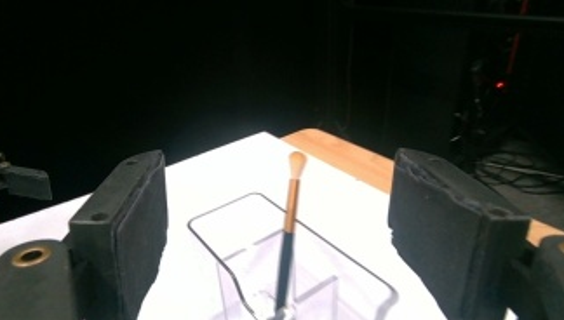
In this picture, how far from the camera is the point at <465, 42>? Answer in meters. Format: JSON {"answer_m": 1.418}
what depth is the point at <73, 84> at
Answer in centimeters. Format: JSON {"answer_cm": 99.9}
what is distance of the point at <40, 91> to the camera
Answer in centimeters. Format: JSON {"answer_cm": 95.1}
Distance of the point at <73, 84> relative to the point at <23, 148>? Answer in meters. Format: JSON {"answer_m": 0.223}
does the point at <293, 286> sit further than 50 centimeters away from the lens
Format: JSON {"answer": false}
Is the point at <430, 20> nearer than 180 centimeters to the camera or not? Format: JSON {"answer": true}
